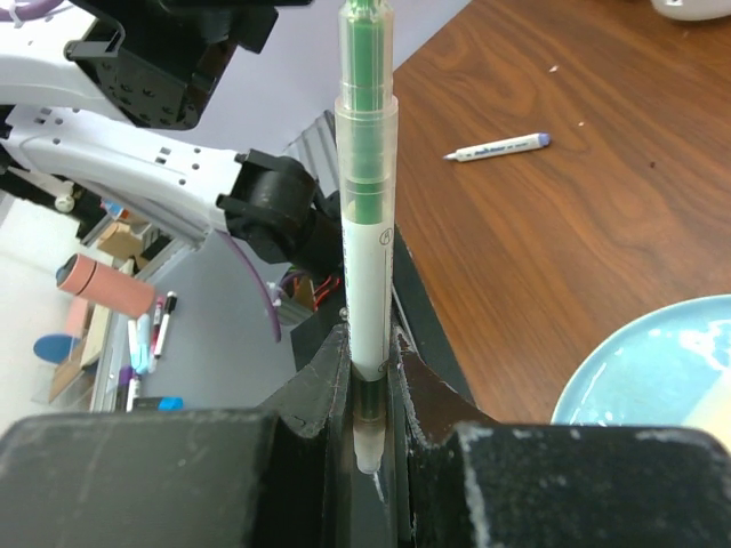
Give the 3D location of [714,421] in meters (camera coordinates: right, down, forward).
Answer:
(0.185, 0.077, 0.242)

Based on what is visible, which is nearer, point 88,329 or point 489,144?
point 489,144

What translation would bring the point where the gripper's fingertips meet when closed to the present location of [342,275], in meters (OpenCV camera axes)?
(-0.033, -0.024, 0.332)

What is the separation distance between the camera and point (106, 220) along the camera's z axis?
1.308 m

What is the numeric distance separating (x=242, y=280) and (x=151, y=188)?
9.07 inches

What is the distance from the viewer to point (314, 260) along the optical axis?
46.6 cm

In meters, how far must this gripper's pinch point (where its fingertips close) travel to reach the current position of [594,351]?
0.202

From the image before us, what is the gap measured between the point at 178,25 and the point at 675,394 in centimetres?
34.6

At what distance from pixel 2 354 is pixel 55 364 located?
21.1 cm

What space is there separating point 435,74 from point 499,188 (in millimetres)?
231

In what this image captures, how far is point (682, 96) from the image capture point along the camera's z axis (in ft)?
1.131

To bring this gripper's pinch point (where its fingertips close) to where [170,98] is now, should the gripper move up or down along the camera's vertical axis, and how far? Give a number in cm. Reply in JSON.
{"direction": "up", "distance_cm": 12.1}

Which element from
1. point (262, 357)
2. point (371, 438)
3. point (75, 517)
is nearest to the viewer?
point (75, 517)

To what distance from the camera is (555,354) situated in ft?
1.047

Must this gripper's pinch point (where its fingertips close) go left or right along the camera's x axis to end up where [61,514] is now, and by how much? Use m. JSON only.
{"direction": "left", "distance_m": 0.020}

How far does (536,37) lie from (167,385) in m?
0.637

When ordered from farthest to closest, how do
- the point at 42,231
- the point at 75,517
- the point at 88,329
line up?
the point at 42,231
the point at 88,329
the point at 75,517

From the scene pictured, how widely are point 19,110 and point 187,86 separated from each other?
24.2cm

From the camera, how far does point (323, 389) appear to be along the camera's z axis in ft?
0.299

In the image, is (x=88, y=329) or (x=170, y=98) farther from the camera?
(x=88, y=329)

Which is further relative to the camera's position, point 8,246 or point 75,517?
point 8,246

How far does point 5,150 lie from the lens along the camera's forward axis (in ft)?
1.265

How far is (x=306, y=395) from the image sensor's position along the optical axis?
0.088 metres

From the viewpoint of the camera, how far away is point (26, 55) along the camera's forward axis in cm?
26.8

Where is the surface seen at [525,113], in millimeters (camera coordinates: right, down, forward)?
(149, -165, 439)

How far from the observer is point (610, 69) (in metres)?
0.399

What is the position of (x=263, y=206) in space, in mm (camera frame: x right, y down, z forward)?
(-99, -66, 398)
